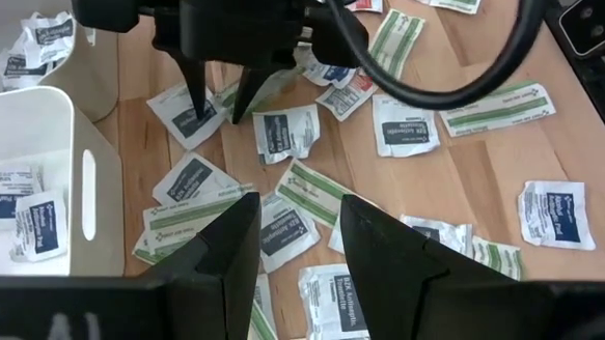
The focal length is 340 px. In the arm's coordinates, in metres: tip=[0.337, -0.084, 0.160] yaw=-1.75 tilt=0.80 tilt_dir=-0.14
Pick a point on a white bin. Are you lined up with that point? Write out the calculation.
White bin: pixel (25, 126)
Spot straight below the gripper: (298, 272)
Gap right in the picture ≈ -0.197 m
Gap up in the picture ≈ 0.093 m
Picture right, in the arm's axes = (cos(yaw), sin(yaw)) = (cos(-1.75), sin(-1.75)) = (-0.178, -0.984)
Picture up, in the arm's axes = (-sin(yaw), cos(yaw)) = (0.984, -0.178)
Move = gap right × picture right + gap up × picture up = -0.197 × (-0.178, -0.984) + 0.093 × (0.984, -0.178) = (0.127, 0.177) m
Target = tip + move = (0.337, -0.084) + (0.127, 0.177) = (0.464, 0.093) m
Length of the move = √(0.127² + 0.177²) = 0.218 m
Lined up (within 0.02 m)? 0.218 ≥ 0.02, so no
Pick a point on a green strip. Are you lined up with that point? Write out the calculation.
Green strip: pixel (499, 113)
Spot straight below the gripper: (298, 272)
Gap right in the picture ≈ 0.173 m
Gap up in the picture ≈ 0.125 m
Picture right, in the arm's axes = (cos(yaw), sin(yaw)) = (cos(-1.75), sin(-1.75)) = (-0.178, -0.984)
Picture up, in the arm's axes = (-sin(yaw), cos(yaw)) = (0.984, -0.178)
Move = gap right × picture right + gap up × picture up = 0.173 × (-0.178, -0.984) + 0.125 × (0.984, -0.178) = (0.092, -0.192) m
Target = tip + move = (0.337, -0.084) + (0.092, -0.192) = (0.429, -0.276) m
Length of the move = √(0.092² + (-0.192)²) = 0.213 m
Lined up (within 0.02 m)? 0.213 ≥ 0.02, so no
